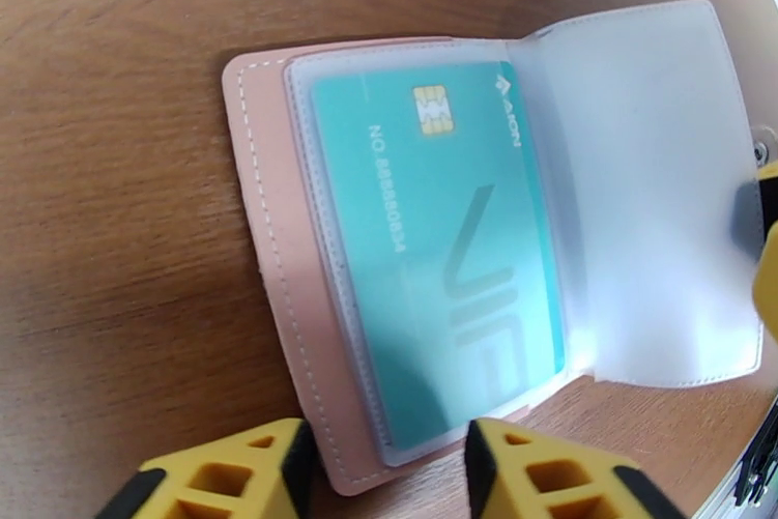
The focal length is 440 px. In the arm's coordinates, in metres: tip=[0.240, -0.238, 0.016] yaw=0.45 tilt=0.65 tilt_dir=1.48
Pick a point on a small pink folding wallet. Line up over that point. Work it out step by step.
Small pink folding wallet: at (490, 222)
Where the gripper would land: (398, 422)
Error right in the image ≈ 0.023 m
Error up in the image ≈ 0.048 m
Image right, in the arm's axes = (cos(yaw), sin(yaw)) = (cos(0.45), sin(0.45)) = (0.900, 0.435)
Image up, in the arm's axes = (-sin(yaw), cos(yaw)) = (-0.435, 0.900)
Move = error right × image right + error up × image up = 0.023 × (0.900, 0.435) + 0.048 × (-0.435, 0.900) = (0.000, 0.053) m
Goal = tip + move = (0.240, -0.238) + (0.000, 0.053) = (0.240, -0.185) m
Length of the move = √(0.000² + 0.053²) = 0.053 m
Already lined up (within 0.02 m)? 0.053 ≥ 0.02, so no
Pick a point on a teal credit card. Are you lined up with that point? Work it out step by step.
Teal credit card: at (430, 159)
Where the gripper would land: (398, 422)
Error right in the image ≈ 0.007 m
Error up in the image ≈ 0.062 m
Image right, in the arm's axes = (cos(yaw), sin(yaw)) = (cos(0.45), sin(0.45)) = (0.900, 0.435)
Image up, in the arm's axes = (-sin(yaw), cos(yaw)) = (-0.435, 0.900)
Move = error right × image right + error up × image up = 0.007 × (0.900, 0.435) + 0.062 × (-0.435, 0.900) = (-0.021, 0.059) m
Goal = tip + move = (0.240, -0.238) + (-0.021, 0.059) = (0.219, -0.179) m
Length of the move = √((-0.021)² + 0.059²) = 0.063 m
Lined up (within 0.02 m)? 0.063 ≥ 0.02, so no
